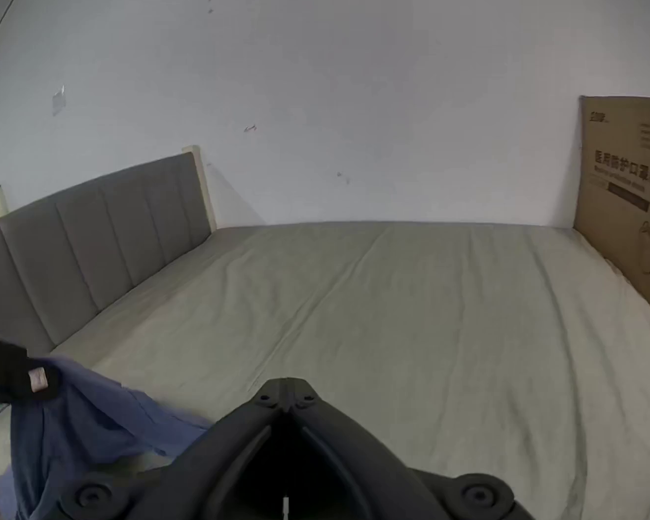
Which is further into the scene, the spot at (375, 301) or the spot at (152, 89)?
the spot at (152, 89)
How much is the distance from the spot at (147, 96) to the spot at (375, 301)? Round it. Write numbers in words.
fifty-one inches
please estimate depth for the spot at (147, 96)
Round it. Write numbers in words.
thirty-eight inches
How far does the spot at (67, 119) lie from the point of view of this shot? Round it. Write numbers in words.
forty-three inches
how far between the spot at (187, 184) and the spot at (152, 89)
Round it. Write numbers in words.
twenty-one inches
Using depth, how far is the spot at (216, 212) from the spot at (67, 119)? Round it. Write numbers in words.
fifty-two inches
